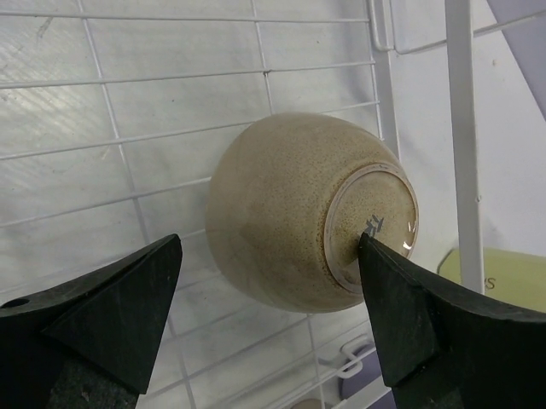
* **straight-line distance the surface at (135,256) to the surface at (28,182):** 4.0 inches.
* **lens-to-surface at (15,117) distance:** 6.5 inches.
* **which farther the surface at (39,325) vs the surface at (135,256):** The surface at (135,256).
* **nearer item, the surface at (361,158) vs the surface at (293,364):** The surface at (361,158).
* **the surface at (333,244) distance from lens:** 5.6 inches.
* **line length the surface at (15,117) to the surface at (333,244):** 6.6 inches.
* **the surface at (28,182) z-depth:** 6.7 inches.
